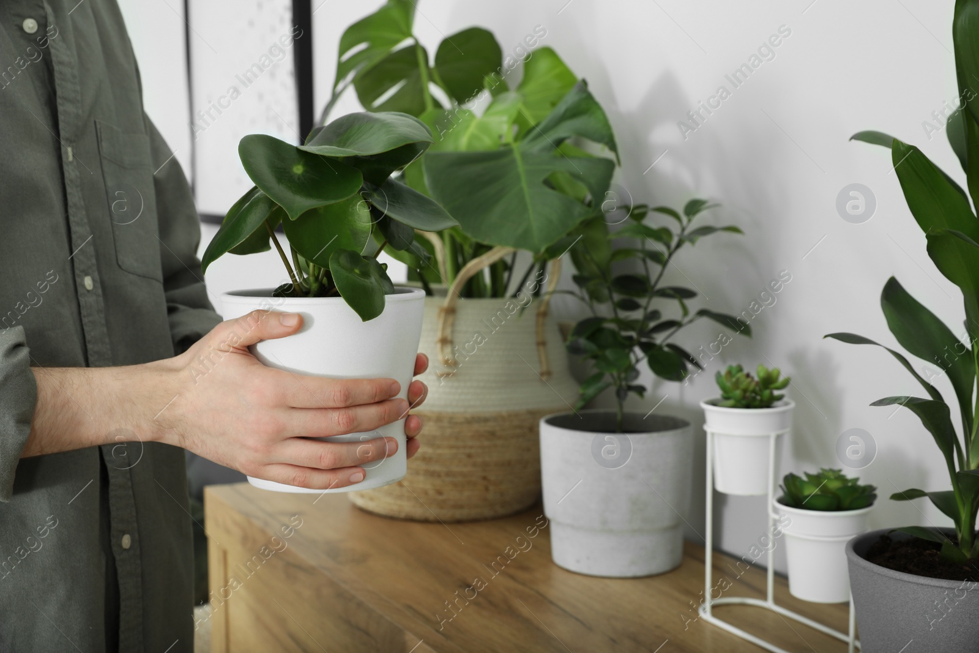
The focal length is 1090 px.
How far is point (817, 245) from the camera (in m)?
0.91
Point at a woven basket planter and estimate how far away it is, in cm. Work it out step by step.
Pixel: (481, 411)
Endpoints: (440, 519), (553, 266)
Apparent size = √((553 − 440)² + (519 − 266)²) = 277 px
Physical size ≈ 27.6 cm
Distance from the camera = focal length × physical size / apparent size = 1090 × 27.6 / 277 = 108.6 cm
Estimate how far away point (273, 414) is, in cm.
67.4
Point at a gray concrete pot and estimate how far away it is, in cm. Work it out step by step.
Pixel: (615, 491)
Endpoints: (601, 410), (629, 577)
Apparent size = √((629 − 601)² + (577 − 410)²) = 169 px
Physical size ≈ 14.7 cm
Distance from the camera = focal length × physical size / apparent size = 1090 × 14.7 / 169 = 94.8 cm
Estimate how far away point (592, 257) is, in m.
1.01
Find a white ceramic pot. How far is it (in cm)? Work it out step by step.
Pixel: (342, 358)
Endpoints: (270, 290), (405, 468)
Apparent size = √((405 − 270)² + (468 − 290)²) = 223 px
Physical size ≈ 13.9 cm
Distance from the camera = focal length × physical size / apparent size = 1090 × 13.9 / 223 = 67.9 cm
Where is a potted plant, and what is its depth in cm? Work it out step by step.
Pixel: (337, 256)
Endpoints: (328, 124), (355, 486)
Apparent size = √((355 − 328)² + (486 − 124)²) = 363 px
Physical size ≈ 21.8 cm
Distance from the camera = focal length × physical size / apparent size = 1090 × 21.8 / 363 = 65.5 cm
